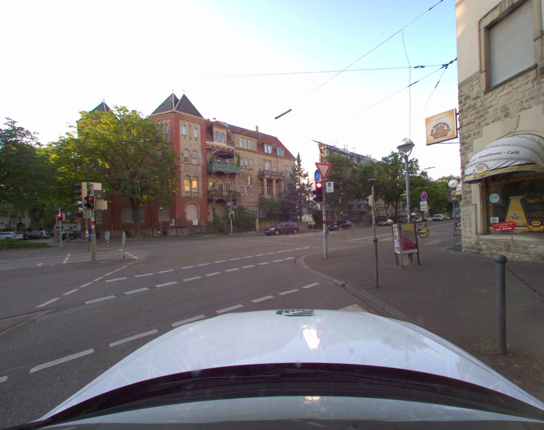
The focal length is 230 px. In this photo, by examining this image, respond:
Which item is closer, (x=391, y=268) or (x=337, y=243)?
(x=391, y=268)

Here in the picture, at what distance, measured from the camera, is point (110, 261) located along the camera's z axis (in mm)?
11063

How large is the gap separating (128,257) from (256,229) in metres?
22.0

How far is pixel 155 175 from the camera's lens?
29.5 metres

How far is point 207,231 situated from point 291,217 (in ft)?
51.2

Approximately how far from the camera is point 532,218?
586cm

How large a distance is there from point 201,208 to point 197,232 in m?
4.30

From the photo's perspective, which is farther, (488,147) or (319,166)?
(319,166)

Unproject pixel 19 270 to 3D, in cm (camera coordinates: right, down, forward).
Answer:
(-940, 206, 958)

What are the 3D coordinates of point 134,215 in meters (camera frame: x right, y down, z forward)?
(-17.09, 0.06, 30.94)

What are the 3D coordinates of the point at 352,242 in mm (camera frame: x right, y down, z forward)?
(5651, 1891, 15886)

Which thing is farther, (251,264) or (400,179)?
(400,179)

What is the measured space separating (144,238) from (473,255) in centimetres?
3254

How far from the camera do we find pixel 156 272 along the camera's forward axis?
8.16 metres

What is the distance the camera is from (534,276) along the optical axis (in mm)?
4529

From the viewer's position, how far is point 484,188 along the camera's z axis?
706cm

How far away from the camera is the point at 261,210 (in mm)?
41166

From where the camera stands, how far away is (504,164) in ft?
18.4

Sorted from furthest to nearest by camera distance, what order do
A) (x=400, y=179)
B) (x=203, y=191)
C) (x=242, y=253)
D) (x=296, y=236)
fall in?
(x=400, y=179) > (x=203, y=191) > (x=296, y=236) > (x=242, y=253)

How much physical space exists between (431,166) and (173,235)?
1527 inches

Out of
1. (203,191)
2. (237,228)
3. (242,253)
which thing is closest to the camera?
(242,253)

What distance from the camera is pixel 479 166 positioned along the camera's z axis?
239 inches

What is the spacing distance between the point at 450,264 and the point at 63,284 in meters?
11.0
